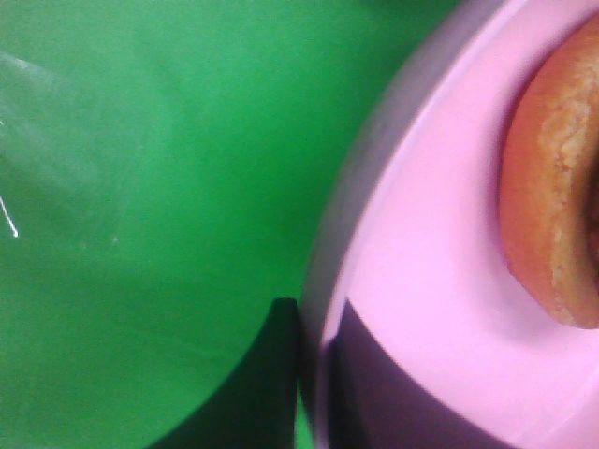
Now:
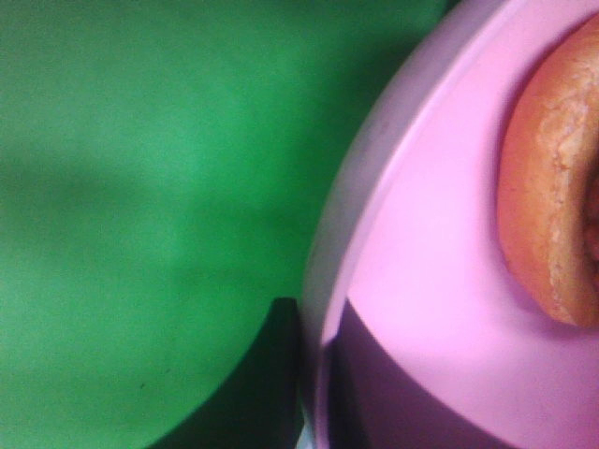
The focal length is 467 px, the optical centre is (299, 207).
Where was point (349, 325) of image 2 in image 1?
on the gripper
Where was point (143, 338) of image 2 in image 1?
hidden
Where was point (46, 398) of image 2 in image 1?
hidden
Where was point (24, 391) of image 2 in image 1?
hidden
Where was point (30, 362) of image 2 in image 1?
hidden
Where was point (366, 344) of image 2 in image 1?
on the gripper
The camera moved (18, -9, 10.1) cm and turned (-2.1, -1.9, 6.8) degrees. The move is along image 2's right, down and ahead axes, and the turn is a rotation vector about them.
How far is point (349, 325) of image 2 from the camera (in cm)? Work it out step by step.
Match in image 1: it moves with the camera, so can't triangulate
Estimated depth ≈ 10.2 cm
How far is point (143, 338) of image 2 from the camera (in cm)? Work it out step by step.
Match in image 1: hidden, so can't triangulate
Estimated depth ≈ 18.1 cm
